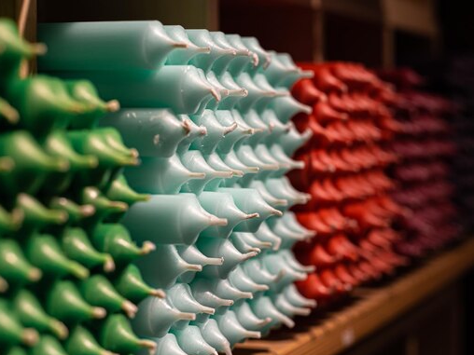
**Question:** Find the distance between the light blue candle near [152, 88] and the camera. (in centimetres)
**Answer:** 69.3 centimetres.

